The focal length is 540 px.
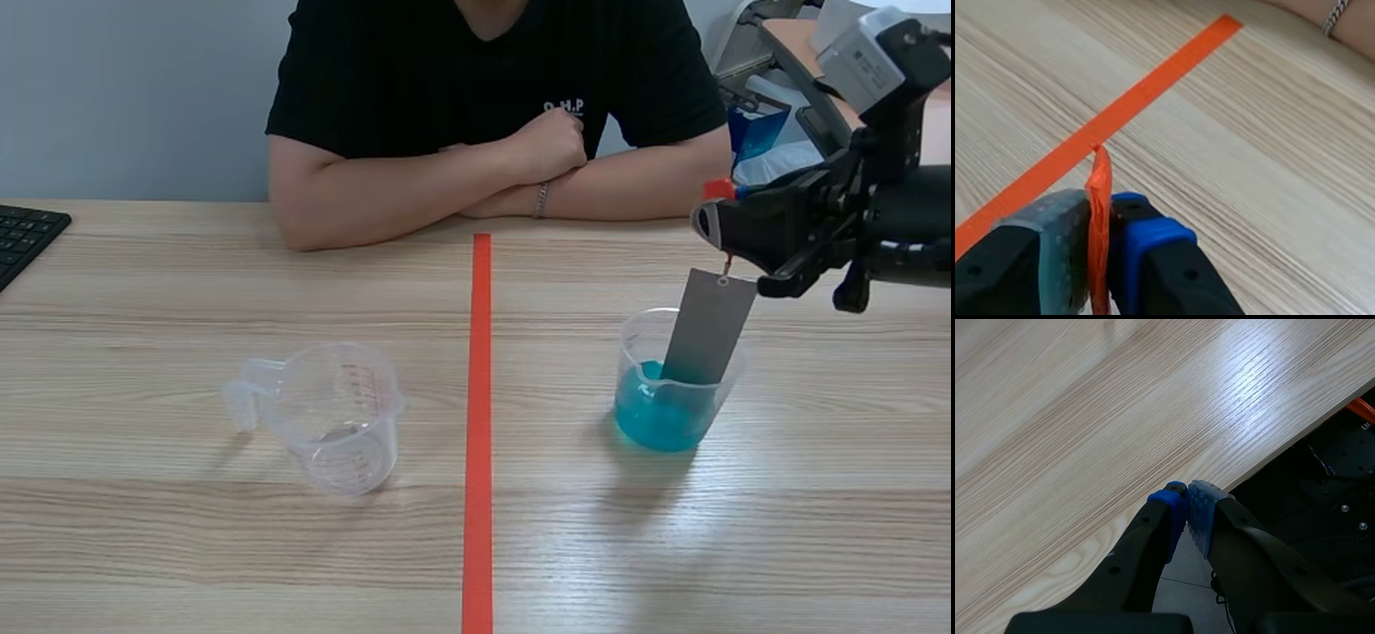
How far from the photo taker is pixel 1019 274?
90mm

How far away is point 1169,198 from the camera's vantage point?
0.338 meters

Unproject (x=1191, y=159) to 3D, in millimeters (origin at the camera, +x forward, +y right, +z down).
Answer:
(355, 17, 2)

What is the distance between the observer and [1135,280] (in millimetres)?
104

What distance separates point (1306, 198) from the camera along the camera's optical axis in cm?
33.9

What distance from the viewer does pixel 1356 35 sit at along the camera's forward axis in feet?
1.286

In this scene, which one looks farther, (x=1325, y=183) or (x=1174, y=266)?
(x=1325, y=183)

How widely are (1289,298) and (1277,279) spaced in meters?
0.013

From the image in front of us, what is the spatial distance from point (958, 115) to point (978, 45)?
6.9 cm

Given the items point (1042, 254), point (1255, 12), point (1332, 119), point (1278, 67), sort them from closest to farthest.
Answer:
point (1042, 254), point (1332, 119), point (1278, 67), point (1255, 12)

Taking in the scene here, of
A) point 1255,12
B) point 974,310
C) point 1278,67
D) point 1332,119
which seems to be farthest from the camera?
point 1255,12

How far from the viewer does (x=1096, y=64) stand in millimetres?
404

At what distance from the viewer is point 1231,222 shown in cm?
32.9

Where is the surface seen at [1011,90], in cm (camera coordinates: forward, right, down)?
(39.0, -11.2, -4.8)

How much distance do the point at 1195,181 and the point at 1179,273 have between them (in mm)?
257

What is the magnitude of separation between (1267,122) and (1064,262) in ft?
0.924

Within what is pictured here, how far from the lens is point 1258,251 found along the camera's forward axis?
318mm

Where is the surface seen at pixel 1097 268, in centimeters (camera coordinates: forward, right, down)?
(11.9, -1.5, 2.5)

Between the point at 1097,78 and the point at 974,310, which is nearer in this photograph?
the point at 974,310

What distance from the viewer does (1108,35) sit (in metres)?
0.421

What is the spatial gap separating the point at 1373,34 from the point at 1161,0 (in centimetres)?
16.5

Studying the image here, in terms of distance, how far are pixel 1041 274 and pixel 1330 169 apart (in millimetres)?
284
